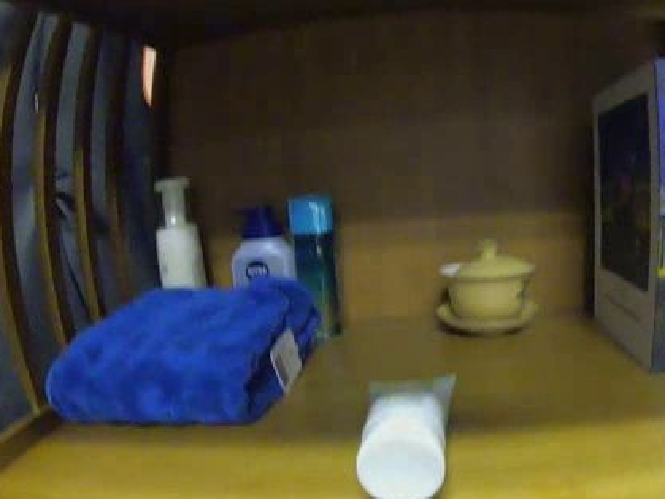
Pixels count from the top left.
Operator: which is deeper the white tube at pixel (403,440) or the lidded cup at pixel (488,286)
Robot: the lidded cup
Operator: Depth reading at the surface at (126,121), in cm? No need to be exact. Write numbers in words.
Robot: forty-nine centimetres
Operator: please estimate depth for the countertop at pixel (581,469)
In cm, please. No need to be exact. Write numbers in words.
Robot: twenty centimetres
Operator: Measure the countertop at pixel (581,469) to the surface at (495,143), straight line. In cm, please. No need to be exact. Write numbers in words.
Robot: forty centimetres
Operator: Checking: how far is the surface at (495,143) from my camera right now, in cm? No need to be exact. Write numbers in words.
Robot: fifty-one centimetres
Operator: For this image, is the folded blue towel at pixel (184,353) less than 60 centimetres away from the camera? (yes/no)
Robot: yes
